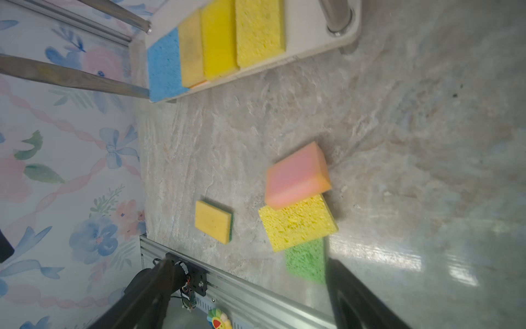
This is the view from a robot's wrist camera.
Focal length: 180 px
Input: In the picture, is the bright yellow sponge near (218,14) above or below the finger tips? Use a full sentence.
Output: In the picture, the bright yellow sponge near (218,14) is above the finger tips.
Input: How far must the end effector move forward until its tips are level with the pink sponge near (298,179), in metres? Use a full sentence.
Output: The fingertips would draw even with the pink sponge near (298,179) after a forward move of 0.17 m.
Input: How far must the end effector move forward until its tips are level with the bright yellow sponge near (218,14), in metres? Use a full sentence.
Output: The fingertips would draw even with the bright yellow sponge near (218,14) after a forward move of 0.32 m.
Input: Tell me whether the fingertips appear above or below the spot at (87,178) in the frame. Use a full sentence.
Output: In the frame, the fingertips are below the spot at (87,178).
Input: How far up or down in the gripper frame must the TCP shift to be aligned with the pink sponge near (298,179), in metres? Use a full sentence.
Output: The TCP, moving up or down in the tool frame to center on the pink sponge near (298,179), needs to go 0.05 m down.
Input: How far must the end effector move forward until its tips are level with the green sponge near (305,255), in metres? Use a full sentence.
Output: The fingertips would draw even with the green sponge near (305,255) after a forward move of 0.15 m.
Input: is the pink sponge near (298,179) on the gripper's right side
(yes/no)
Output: yes
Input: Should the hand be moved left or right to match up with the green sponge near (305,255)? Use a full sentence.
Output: The green sponge near (305,255) is positioned to the gripper's right.
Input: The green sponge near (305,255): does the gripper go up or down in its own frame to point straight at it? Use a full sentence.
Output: In the end effector's frame, pointing straight at the green sponge near (305,255) requires the gripper to move down.
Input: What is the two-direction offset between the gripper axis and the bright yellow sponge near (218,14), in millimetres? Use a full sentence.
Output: Aligning the claw with the bright yellow sponge near (218,14) in the end effector's frame takes 47 mm to the left and 159 mm up.
